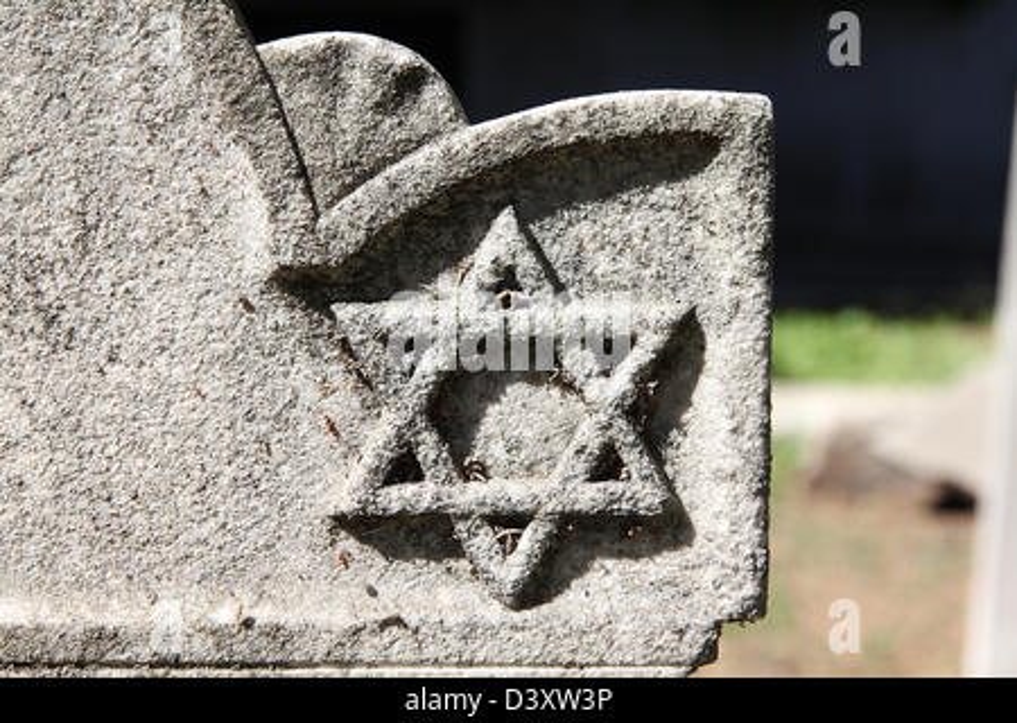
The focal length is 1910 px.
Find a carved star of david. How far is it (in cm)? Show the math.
Location: (507, 493)
Opposite edges: (475, 570), (539, 249)
Size in pixels = √((539 − 475)² + (570 − 249)²) = 327 px
Physical size ≈ 10.0 cm
Distance from the camera = focal length × physical size / size in pixels = 1910 × 10.0 / 327 = 58.4 cm
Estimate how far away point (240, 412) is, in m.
0.586
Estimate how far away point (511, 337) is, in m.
0.581
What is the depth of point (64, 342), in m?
0.585
